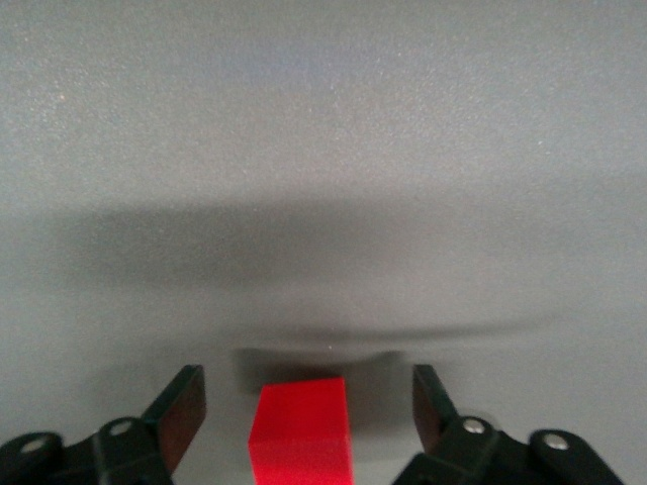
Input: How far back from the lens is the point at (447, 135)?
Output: 14.6 cm
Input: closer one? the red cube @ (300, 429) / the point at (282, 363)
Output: the red cube @ (300, 429)
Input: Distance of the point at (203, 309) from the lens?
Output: 16.0 cm
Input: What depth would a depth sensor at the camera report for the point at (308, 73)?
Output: 14.2 cm
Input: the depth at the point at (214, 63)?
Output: 14.1 cm
